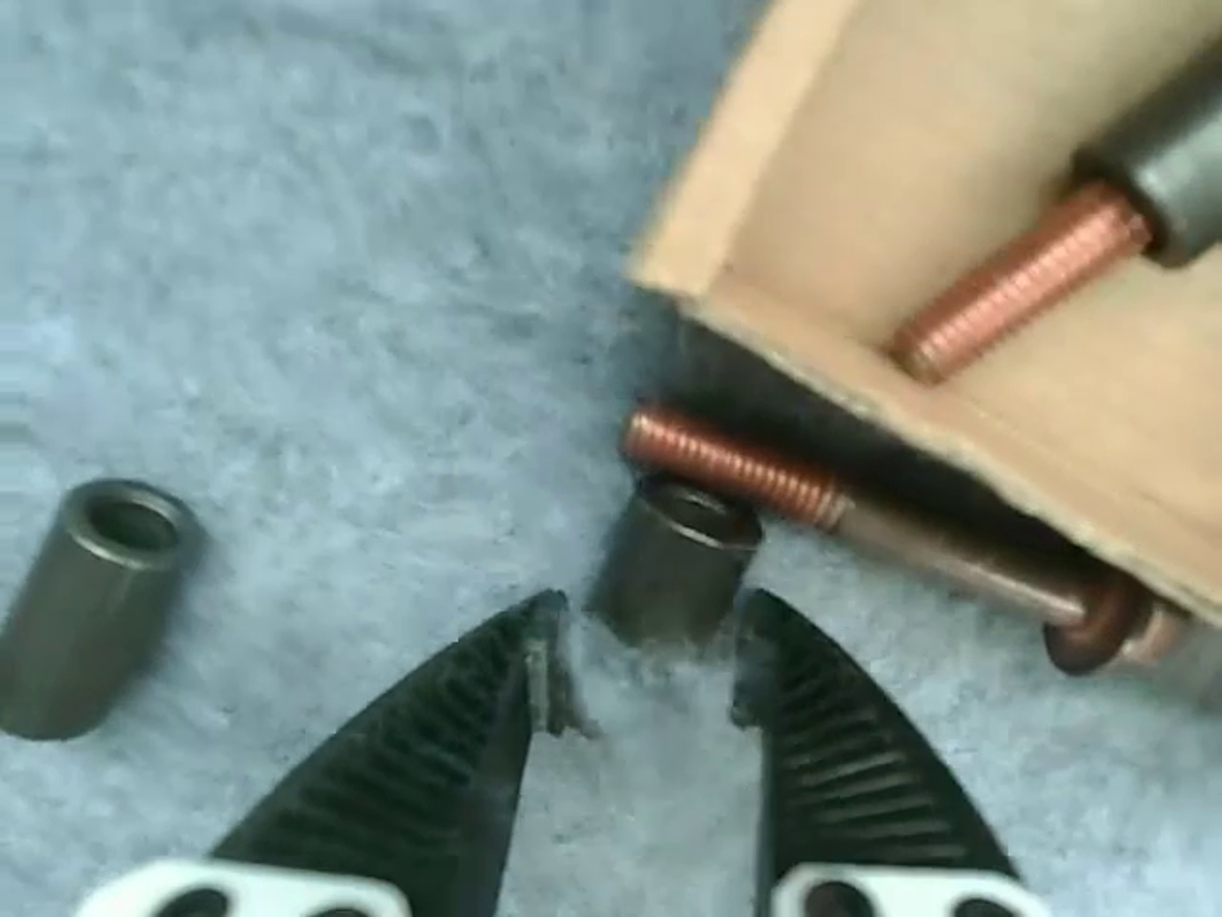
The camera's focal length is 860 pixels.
A grasp on the upright sleeve seen at x=678, y=554 requires a jaw opening of about 0.018 m.
Between the loose bolt seen at x=917, y=545 and the cardboard box seen at x=841, y=134, the distance is 0.051 m.
